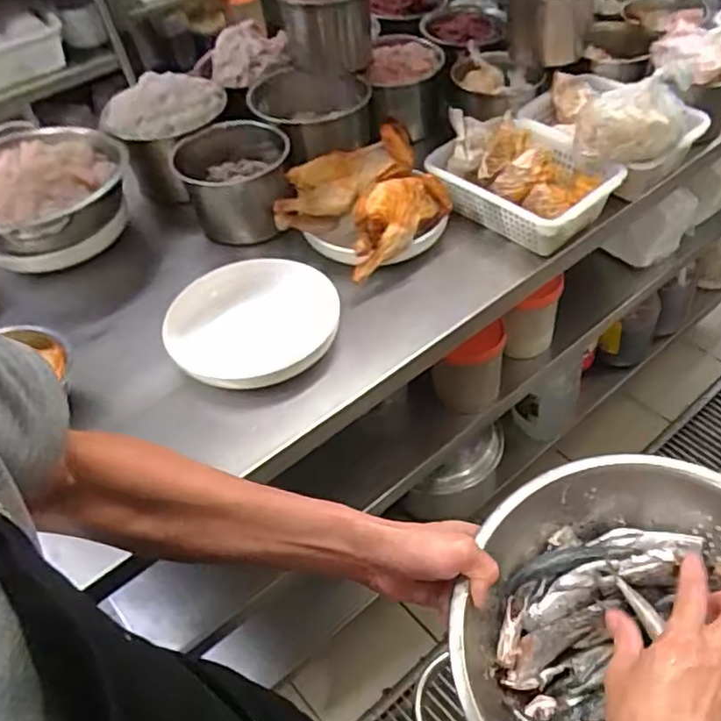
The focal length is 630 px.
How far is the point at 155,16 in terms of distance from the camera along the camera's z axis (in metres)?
2.077

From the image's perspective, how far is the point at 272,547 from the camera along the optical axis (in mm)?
445

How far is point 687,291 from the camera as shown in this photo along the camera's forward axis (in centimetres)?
158.7

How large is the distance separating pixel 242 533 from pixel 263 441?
0.354 meters

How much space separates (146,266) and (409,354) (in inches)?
16.98

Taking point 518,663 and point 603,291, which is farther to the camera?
point 603,291

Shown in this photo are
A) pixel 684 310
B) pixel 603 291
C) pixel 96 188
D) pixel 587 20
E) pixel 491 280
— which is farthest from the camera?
pixel 684 310

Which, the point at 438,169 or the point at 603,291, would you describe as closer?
the point at 438,169

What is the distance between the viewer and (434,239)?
3.026 feet

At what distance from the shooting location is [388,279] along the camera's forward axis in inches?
35.71

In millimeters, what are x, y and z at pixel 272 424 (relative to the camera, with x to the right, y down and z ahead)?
(-104, 83, 792)

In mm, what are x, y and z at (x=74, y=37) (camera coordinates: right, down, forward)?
(-820, -929, 2148)

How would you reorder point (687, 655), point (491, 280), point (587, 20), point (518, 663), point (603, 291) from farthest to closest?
point (603, 291), point (587, 20), point (491, 280), point (518, 663), point (687, 655)

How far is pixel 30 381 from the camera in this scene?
0.362 metres

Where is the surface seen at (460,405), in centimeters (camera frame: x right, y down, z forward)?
(18.3, 8.4, 112.0)

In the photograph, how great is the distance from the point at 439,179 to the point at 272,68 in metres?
0.369

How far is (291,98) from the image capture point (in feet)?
3.720

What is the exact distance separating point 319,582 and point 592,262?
85.5 cm

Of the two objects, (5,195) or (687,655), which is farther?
(5,195)

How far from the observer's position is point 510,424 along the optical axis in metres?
1.374

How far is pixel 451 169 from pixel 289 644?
90.5 cm

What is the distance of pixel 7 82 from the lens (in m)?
1.961

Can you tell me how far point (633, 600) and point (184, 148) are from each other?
2.888 ft
